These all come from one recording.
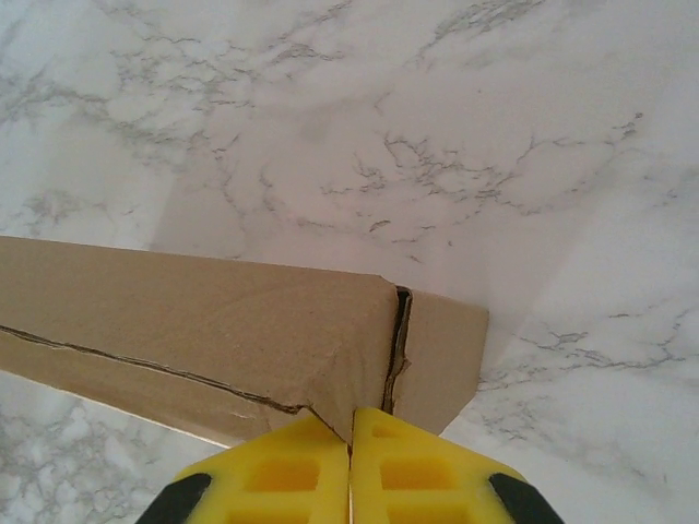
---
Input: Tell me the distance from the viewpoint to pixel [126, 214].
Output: 38.7 cm
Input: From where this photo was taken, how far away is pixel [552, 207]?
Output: 24.3 cm
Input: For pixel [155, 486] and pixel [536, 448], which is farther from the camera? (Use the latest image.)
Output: pixel [155, 486]
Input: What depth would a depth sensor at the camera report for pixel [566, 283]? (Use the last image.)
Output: 23.4 cm
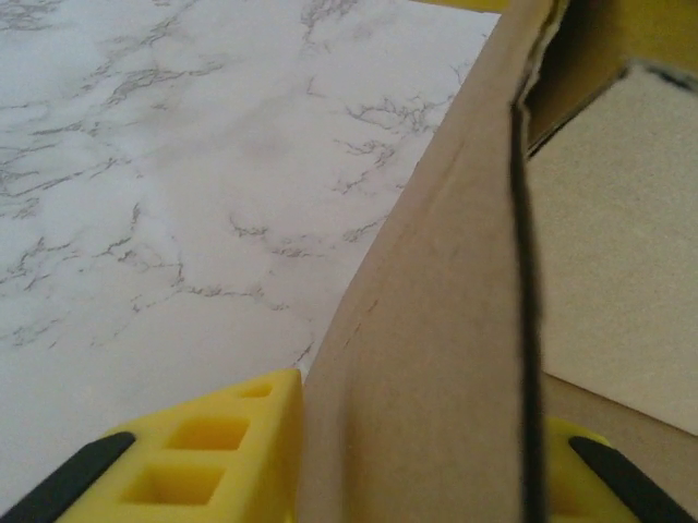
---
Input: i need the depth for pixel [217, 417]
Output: 7.1 cm
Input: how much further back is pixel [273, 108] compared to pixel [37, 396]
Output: 8.5 cm
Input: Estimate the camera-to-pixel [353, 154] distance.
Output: 23.6 cm
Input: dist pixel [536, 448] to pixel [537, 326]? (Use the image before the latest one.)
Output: 6.5 cm
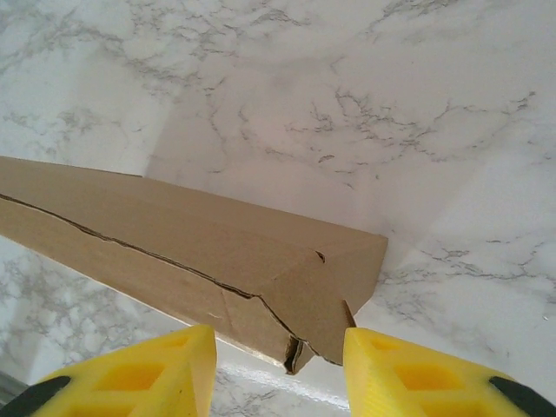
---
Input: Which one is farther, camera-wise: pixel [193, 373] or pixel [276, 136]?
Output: pixel [276, 136]
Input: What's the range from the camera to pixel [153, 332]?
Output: 37.1 cm
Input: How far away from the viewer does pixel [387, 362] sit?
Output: 7.0 cm
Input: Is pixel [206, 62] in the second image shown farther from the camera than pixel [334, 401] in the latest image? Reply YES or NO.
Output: NO
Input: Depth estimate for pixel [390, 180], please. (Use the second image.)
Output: 23.4 cm
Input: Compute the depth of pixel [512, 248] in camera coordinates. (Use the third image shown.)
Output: 24.0 cm
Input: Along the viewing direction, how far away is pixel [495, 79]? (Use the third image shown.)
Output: 25.5 cm
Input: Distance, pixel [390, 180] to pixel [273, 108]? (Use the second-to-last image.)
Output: 7.7 cm
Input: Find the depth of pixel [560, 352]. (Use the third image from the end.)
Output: 23.0 cm
